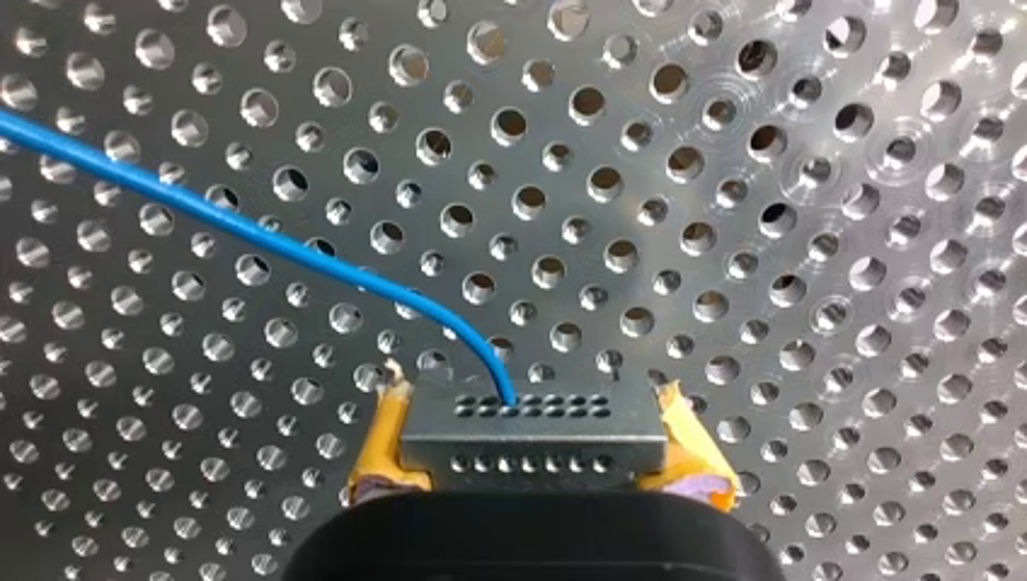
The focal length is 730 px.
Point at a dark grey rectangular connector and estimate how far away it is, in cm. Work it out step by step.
Pixel: (580, 439)
Edges: (402, 435), (662, 432)
Size in the image = sqrt((662 - 402)**2 + (435 - 432)**2) = 260 px
Real size ~ 4.0 cm
Depth = focal length * real size / size in the image = 730 * 4.0 / 260 = 11.2 cm
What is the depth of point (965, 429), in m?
0.21
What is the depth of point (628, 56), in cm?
17.6
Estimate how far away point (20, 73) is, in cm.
18.6
